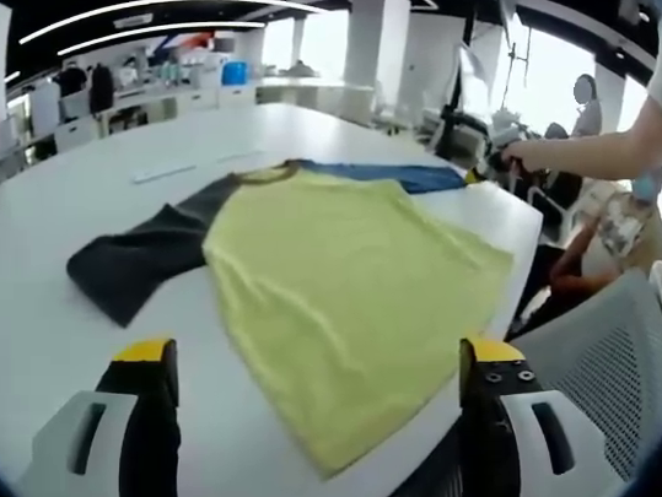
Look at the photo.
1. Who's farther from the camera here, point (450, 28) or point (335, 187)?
point (450, 28)
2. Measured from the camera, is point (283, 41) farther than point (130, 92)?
yes
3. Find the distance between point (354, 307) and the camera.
around 9.4 inches
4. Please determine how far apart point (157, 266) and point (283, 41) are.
around 260.5 inches
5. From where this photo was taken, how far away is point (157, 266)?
around 9.2 inches
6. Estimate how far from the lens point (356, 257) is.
around 11.6 inches
